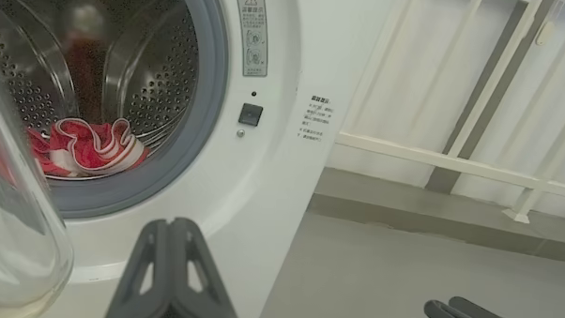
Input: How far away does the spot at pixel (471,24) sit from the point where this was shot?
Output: About 1.38m.
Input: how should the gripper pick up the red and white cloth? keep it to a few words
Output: pinch a fold and lift gently
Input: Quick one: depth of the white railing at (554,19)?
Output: About 1.36m.
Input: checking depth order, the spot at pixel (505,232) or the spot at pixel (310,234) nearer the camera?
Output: The spot at pixel (310,234).
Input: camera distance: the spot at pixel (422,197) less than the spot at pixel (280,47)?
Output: Nope.
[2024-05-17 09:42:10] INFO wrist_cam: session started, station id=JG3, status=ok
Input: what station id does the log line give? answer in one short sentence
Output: the station id is JG3.
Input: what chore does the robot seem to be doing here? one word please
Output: laundry
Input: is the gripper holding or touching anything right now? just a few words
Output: nothing, it looks empty
